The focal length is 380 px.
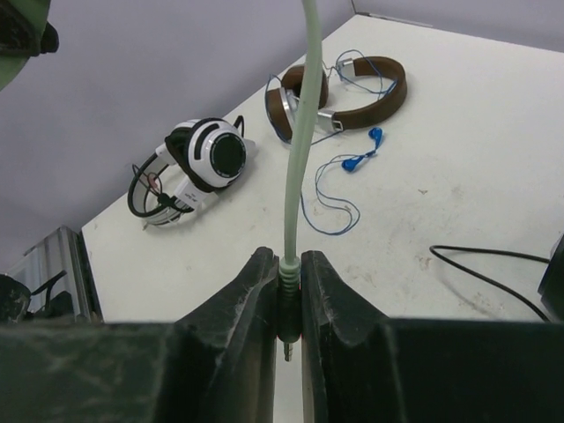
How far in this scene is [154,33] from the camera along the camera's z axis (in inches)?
26.25

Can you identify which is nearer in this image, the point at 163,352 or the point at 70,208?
the point at 163,352

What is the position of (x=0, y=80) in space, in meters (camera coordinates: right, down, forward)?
(-0.149, -0.069, 0.206)

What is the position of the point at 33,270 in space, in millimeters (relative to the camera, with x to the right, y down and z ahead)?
(-445, 107, 699)

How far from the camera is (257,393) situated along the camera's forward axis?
0.268ft

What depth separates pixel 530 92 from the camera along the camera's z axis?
1.533 feet

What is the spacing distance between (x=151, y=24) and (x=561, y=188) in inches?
25.67

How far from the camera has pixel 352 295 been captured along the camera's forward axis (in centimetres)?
9.5

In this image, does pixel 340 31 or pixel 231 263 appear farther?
pixel 340 31

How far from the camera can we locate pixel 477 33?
0.591 meters

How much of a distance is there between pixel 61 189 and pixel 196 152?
338 millimetres

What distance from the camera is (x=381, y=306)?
379mm

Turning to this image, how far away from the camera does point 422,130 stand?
1.663 feet

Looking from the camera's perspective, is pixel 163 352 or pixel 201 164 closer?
pixel 163 352

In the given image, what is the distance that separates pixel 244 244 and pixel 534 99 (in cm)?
41.2

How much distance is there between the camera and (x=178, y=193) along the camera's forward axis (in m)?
0.556

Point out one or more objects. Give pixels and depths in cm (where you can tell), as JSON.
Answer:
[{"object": "plug", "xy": [285, 304], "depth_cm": 11.5}, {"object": "mint cord", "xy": [302, 132]}, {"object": "white striped headset", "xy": [200, 159], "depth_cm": 54.7}, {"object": "brown headset", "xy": [345, 92], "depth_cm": 63.7}]

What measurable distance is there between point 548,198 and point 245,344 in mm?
414
